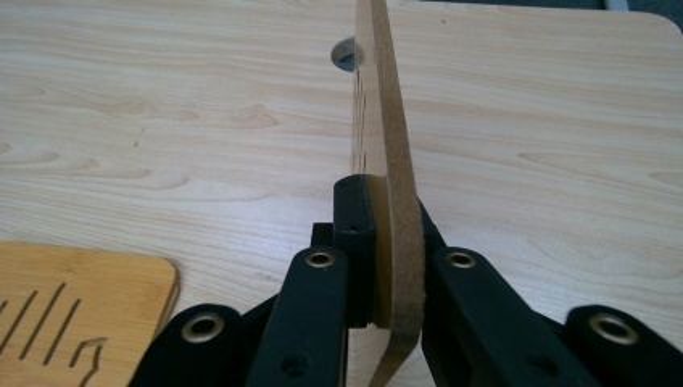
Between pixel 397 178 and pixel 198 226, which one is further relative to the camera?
pixel 198 226

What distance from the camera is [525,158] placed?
0.229m

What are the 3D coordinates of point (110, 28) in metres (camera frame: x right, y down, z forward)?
(-0.240, -0.172, 0.362)

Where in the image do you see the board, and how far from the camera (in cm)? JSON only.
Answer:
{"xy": [389, 162], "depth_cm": 7.7}

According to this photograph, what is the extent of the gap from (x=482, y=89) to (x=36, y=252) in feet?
1.063

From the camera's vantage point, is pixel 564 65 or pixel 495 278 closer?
pixel 495 278

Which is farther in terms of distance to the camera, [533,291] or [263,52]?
[263,52]

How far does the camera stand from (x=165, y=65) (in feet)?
1.047

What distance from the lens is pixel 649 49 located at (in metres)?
0.272

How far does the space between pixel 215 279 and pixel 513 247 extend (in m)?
0.173

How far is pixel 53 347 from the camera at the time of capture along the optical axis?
186 millimetres

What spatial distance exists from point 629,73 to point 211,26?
1.187ft

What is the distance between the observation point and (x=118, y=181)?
25.2 centimetres

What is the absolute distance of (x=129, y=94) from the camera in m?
0.303

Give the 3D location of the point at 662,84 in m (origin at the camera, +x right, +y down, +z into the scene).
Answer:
(0.233, -0.078, 0.252)

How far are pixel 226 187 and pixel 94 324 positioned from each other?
0.107m

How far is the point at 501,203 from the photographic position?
8.40 inches

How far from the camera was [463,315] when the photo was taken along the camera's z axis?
6.0 centimetres
